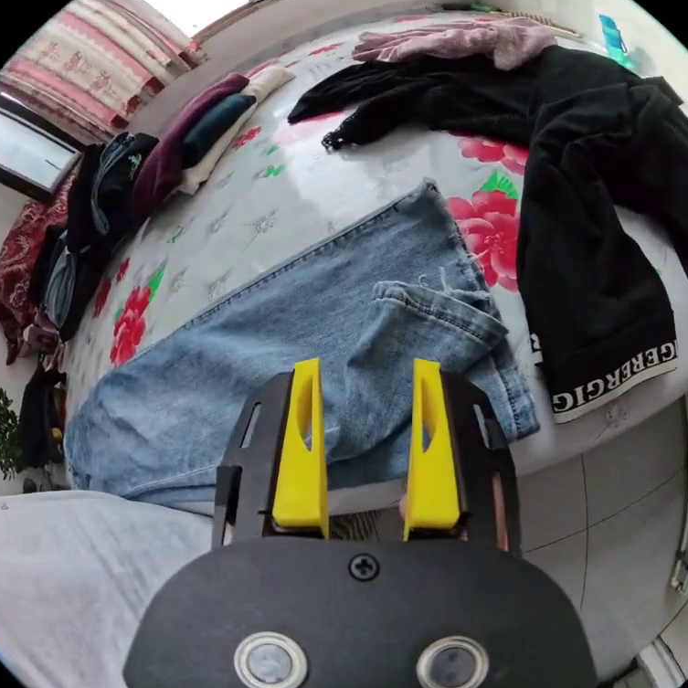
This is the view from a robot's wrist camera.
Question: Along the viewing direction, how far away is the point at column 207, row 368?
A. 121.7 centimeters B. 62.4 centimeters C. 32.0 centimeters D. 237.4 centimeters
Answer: C.

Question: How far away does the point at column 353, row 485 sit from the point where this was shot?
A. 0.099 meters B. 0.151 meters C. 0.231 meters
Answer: C.

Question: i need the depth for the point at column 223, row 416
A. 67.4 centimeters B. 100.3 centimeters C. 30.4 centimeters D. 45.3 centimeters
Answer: C.

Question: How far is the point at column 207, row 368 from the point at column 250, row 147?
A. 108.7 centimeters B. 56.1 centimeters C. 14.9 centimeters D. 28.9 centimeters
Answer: B.

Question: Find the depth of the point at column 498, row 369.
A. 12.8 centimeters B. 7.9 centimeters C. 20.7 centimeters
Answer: C.

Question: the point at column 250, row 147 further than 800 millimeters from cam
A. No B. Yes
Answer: A.

